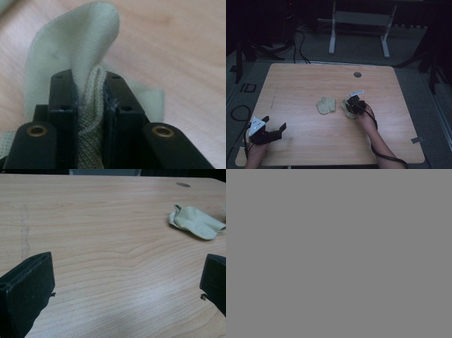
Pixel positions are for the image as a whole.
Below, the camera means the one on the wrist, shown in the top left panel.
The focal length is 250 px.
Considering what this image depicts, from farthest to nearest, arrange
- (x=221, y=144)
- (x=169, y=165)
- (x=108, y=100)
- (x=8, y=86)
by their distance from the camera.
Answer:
(x=221, y=144) → (x=8, y=86) → (x=108, y=100) → (x=169, y=165)

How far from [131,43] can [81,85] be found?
6.6cm

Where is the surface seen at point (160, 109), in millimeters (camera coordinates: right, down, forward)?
(22, 12, 128)

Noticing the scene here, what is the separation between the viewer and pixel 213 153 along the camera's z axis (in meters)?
0.14

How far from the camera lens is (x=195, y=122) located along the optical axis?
14.2 cm

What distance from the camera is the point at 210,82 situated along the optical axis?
153 millimetres

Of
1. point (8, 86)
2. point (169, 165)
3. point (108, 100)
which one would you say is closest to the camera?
point (169, 165)

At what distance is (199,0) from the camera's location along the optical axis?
0.566 feet

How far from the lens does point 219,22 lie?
0.17 meters

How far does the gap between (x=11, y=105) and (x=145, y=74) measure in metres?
0.07

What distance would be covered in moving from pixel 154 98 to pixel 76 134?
0.189ft

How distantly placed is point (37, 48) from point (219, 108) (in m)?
0.10

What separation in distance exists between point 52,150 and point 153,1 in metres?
0.13

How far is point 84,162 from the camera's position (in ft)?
0.28

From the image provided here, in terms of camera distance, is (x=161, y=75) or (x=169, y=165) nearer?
(x=169, y=165)

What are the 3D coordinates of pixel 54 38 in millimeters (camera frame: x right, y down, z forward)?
(-23, -18, 98)

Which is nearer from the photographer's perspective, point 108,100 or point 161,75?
point 108,100

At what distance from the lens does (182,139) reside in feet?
0.23

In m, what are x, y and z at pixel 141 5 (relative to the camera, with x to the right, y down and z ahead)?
(0.017, -0.049, 0.160)

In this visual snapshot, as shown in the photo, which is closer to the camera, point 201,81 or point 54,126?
point 54,126

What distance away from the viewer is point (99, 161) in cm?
8.6

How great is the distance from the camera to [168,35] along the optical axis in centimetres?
15.7

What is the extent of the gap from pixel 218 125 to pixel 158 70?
0.04 meters
